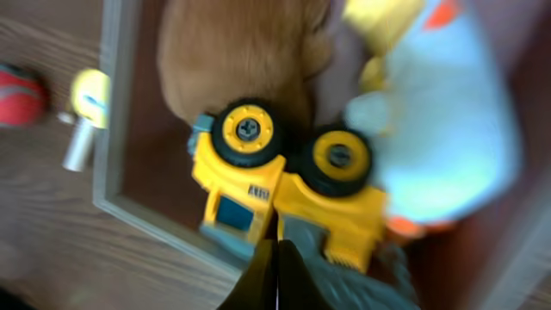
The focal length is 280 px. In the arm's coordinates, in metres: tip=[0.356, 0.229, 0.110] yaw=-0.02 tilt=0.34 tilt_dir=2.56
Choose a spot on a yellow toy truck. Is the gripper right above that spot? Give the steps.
Yellow toy truck: at (316, 192)
Going straight down, the gripper lands at: (292, 218)
Gap right in the image ≈ 0.010 m
Gap up in the image ≈ 0.010 m
Image right, in the arm's axes = (cos(yaw), sin(yaw)) = (cos(-0.02), sin(-0.02)) = (1.000, -0.020)
Image up, in the arm's axes = (-sin(yaw), cos(yaw)) = (0.020, 1.000)
Move = gap right · image right + gap up · image up = 0.010 · (1.000, -0.020) + 0.010 · (0.020, 1.000) = (0.010, 0.010) m
Goal = tip + move = (0.356, 0.229) + (0.010, 0.010) = (0.366, 0.239) m
Length of the move = √(0.010² + 0.010²) = 0.014 m
Lined up (within 0.02 m)? 0.014 < 0.02, so yes
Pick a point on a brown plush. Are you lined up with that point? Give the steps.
Brown plush: at (244, 47)
Going straight down, the gripper lands at: (292, 218)
Gap right in the image ≈ -0.030 m
Gap up in the image ≈ 0.072 m
Image right, in the arm's axes = (cos(yaw), sin(yaw)) = (cos(-0.02), sin(-0.02)) = (1.000, -0.020)
Image up, in the arm's axes = (-sin(yaw), cos(yaw)) = (0.020, 1.000)
Move = gap right · image right + gap up · image up = -0.030 · (1.000, -0.020) + 0.072 · (0.020, 1.000) = (-0.029, 0.073) m
Goal = tip + move = (0.356, 0.229) + (-0.029, 0.073) = (0.327, 0.302) m
Length of the move = √((-0.029)² + 0.073²) = 0.079 m
Lined up (within 0.02 m)? 0.079 ≥ 0.02, so no
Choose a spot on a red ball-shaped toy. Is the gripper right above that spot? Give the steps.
Red ball-shaped toy: at (21, 90)
Going straight down, the gripper lands at: (292, 218)
Gap right in the image ≈ -0.263 m
Gap up in the image ≈ 0.049 m
Image right, in the arm's axes = (cos(yaw), sin(yaw)) = (cos(-0.02), sin(-0.02)) = (1.000, -0.020)
Image up, in the arm's axes = (-sin(yaw), cos(yaw)) = (0.020, 1.000)
Move = gap right · image right + gap up · image up = -0.263 · (1.000, -0.020) + 0.049 · (0.020, 1.000) = (-0.262, 0.054) m
Goal = tip + move = (0.356, 0.229) + (-0.262, 0.054) = (0.094, 0.283) m
Length of the move = √((-0.262)² + 0.054²) = 0.268 m
Lined up (within 0.02 m)? 0.268 ≥ 0.02, so no
